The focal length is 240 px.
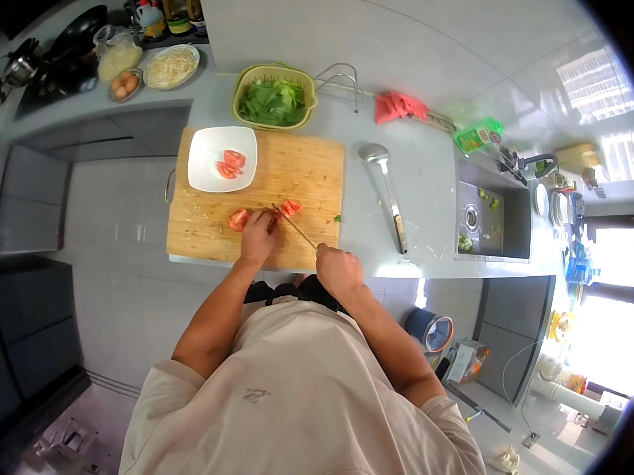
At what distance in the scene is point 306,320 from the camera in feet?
1.277

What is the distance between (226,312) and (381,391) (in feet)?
0.931

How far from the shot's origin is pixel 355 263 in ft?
1.590

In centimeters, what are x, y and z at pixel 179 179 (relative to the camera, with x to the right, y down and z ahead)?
(-35.5, -15.4, 55.1)

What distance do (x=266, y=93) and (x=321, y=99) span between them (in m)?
0.191

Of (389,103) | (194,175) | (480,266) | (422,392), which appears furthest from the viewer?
(480,266)

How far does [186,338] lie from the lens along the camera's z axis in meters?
0.320

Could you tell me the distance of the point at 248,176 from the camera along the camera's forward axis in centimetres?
55.4

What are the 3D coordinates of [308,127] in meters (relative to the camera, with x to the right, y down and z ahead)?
(-0.017, -0.303, 0.626)

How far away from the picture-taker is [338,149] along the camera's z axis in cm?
65.3

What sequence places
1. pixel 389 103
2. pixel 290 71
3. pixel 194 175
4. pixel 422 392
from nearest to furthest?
pixel 422 392, pixel 194 175, pixel 290 71, pixel 389 103

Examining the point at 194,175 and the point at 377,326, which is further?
the point at 194,175

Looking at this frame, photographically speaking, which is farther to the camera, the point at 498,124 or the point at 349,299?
the point at 498,124

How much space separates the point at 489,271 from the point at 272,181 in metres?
0.880

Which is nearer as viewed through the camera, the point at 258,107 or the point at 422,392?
the point at 422,392

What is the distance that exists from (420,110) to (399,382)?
2.524 feet

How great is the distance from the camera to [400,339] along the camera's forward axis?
398 millimetres

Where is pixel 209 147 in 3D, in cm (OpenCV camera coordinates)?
(-25.8, -22.2, 52.3)

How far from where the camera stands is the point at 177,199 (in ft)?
1.807

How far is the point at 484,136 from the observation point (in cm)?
62.3

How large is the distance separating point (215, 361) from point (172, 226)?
1.258 feet

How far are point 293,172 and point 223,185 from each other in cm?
18.3

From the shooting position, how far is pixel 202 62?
0.573 m
